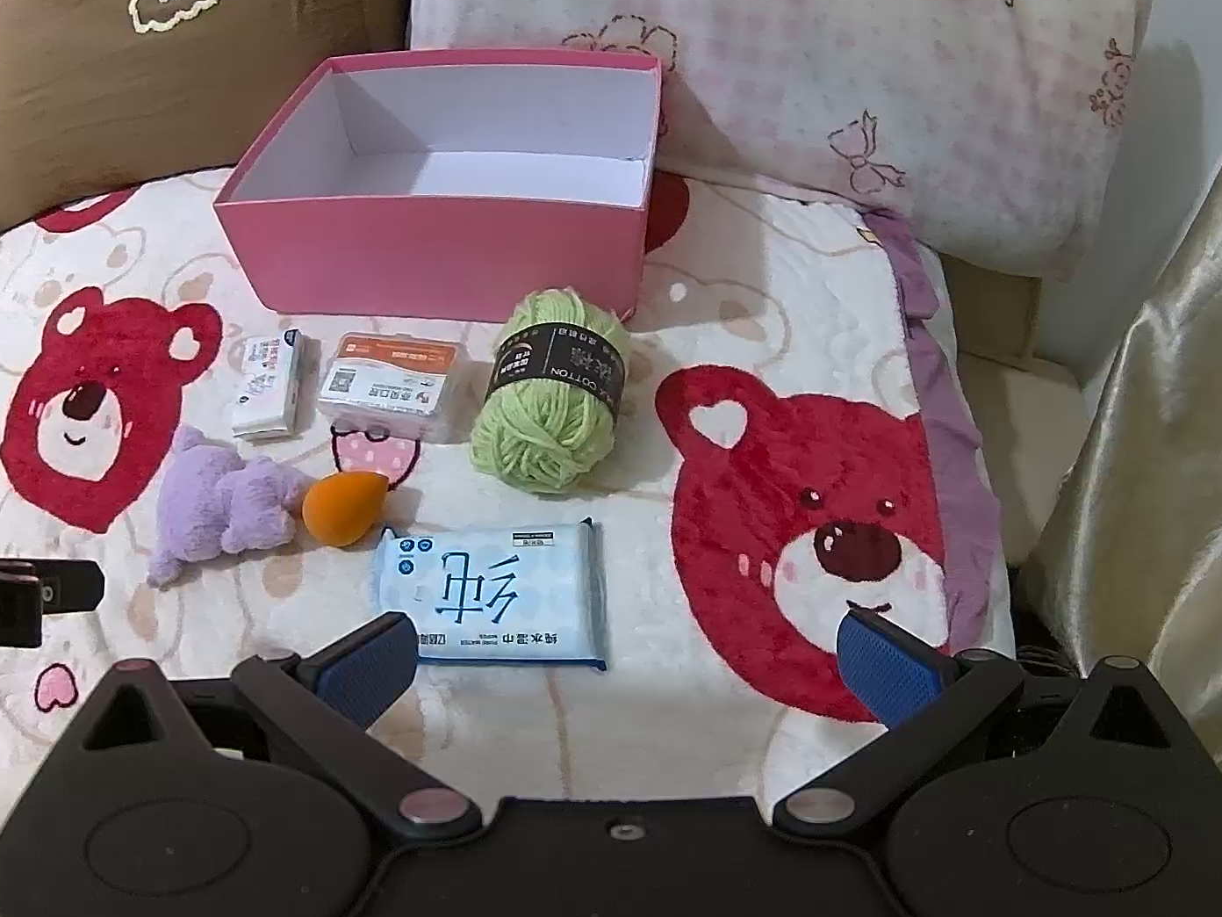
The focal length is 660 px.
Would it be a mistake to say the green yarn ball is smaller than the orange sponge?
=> yes
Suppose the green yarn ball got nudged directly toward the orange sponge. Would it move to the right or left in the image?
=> left
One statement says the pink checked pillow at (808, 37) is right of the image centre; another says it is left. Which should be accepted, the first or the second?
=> the first
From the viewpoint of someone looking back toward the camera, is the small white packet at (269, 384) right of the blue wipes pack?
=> yes
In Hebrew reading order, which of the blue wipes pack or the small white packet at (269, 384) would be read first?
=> the blue wipes pack
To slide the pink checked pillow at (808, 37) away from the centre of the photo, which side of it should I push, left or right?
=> left
